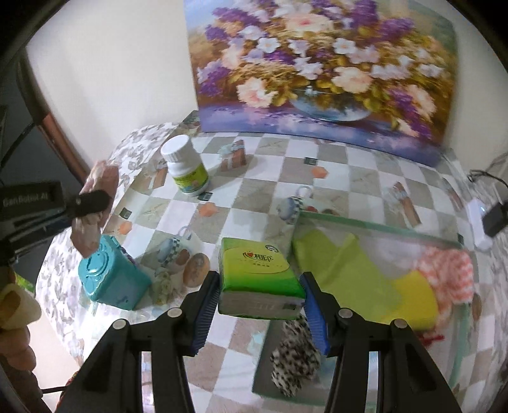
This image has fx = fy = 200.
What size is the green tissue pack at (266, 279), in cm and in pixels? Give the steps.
Real size ≈ 4.2 cm
Opposite edges: (221, 276), (299, 282)
Size in pixels = √((299 - 221)² + (282 - 276)²) = 78 px
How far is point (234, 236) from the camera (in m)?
0.28
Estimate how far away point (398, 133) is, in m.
0.30
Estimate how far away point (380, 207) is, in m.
0.27
